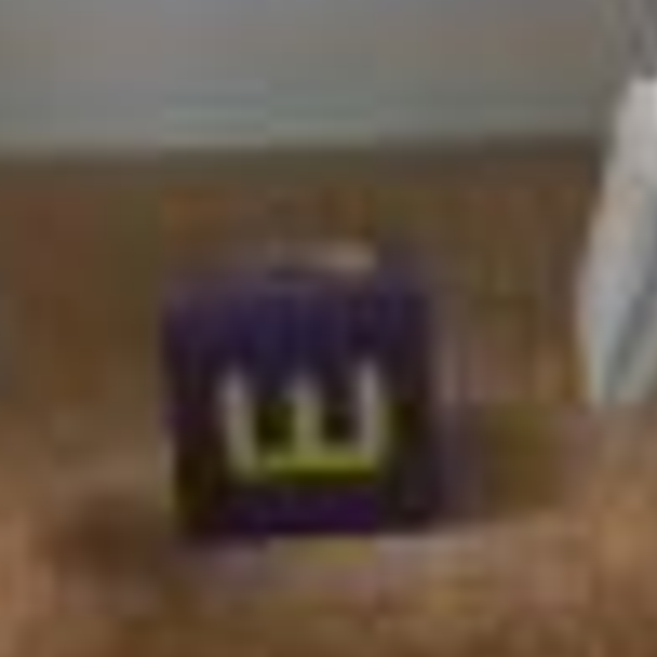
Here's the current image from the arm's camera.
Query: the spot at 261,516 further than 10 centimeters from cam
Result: yep
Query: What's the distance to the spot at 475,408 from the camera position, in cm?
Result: approximately 21.2 centimeters
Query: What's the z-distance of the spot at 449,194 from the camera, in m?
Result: approximately 0.343 meters
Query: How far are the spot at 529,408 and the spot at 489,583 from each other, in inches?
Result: approximately 2.0 inches
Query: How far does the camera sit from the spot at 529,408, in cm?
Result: approximately 21.1 centimeters
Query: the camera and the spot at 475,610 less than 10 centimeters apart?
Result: nope
